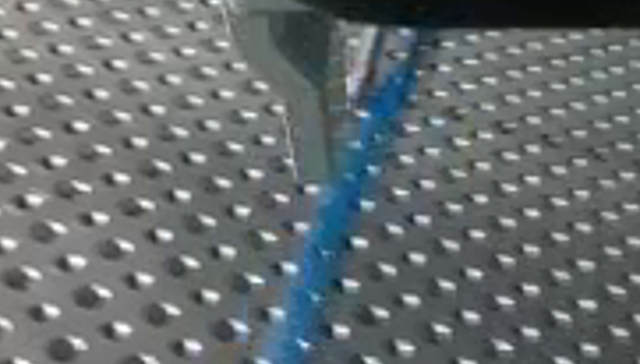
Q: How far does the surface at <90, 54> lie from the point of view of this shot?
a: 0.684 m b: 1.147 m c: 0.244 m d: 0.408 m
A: d
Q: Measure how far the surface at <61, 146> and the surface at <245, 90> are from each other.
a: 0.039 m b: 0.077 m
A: b
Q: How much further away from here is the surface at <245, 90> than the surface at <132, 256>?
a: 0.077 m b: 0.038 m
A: a
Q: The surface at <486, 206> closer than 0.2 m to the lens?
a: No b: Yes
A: a
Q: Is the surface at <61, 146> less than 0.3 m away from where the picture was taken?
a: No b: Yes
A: a
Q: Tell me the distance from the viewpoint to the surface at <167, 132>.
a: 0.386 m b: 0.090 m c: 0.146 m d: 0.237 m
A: a
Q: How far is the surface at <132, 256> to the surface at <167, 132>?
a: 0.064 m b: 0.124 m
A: a
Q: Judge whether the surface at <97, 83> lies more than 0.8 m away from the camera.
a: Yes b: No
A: b
